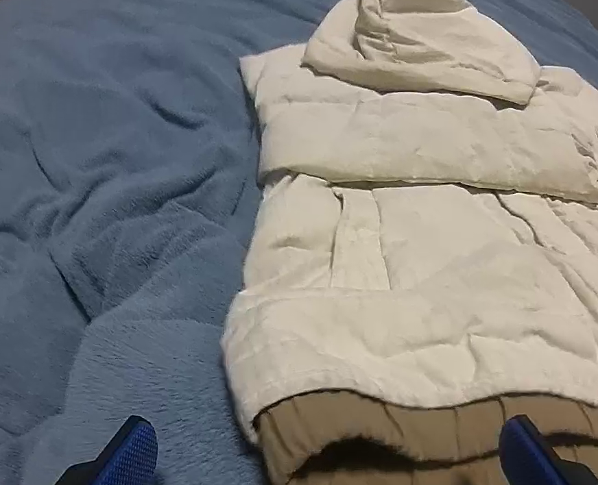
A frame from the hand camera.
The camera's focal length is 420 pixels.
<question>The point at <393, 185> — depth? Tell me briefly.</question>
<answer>Maybe 0.365m.</answer>
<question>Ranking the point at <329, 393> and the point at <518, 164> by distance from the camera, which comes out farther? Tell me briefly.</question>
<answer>The point at <518, 164>, it's more distant.</answer>
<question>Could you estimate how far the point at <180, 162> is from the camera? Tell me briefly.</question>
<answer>Its depth is about 0.389m.</answer>
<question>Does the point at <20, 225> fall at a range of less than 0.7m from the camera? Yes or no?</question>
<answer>yes</answer>
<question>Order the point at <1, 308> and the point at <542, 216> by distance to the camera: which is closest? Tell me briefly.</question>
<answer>That's the point at <1, 308>.</answer>
